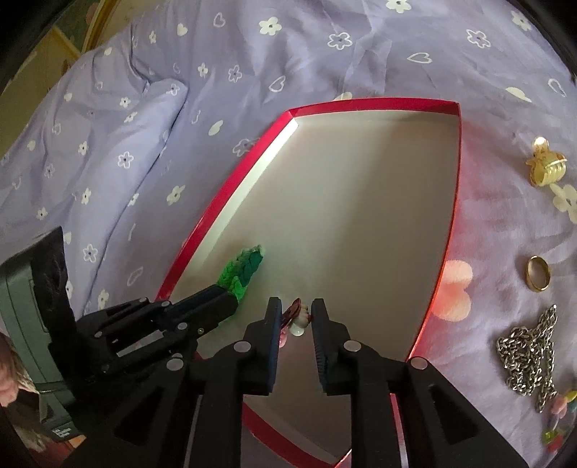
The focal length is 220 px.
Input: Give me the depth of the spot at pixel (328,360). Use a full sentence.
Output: From the viewpoint of this photo, the spot at pixel (328,360) is 7.5 cm away.
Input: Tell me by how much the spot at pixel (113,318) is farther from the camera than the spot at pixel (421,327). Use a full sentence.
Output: Compared with the spot at pixel (421,327), the spot at pixel (113,318) is farther from the lens by 4.1 cm.
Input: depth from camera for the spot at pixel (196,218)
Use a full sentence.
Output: Looking through the camera, the spot at pixel (196,218) is about 25.7 cm away.
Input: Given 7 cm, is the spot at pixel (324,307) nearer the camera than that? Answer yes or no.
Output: no
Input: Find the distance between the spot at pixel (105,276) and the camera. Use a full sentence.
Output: Along the camera's viewing axis, the spot at pixel (105,276) is 33.8 cm out.
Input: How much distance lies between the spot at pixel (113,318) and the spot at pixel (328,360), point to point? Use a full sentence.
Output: The vector from the spot at pixel (113,318) to the spot at pixel (328,360) has a length of 15.7 cm.
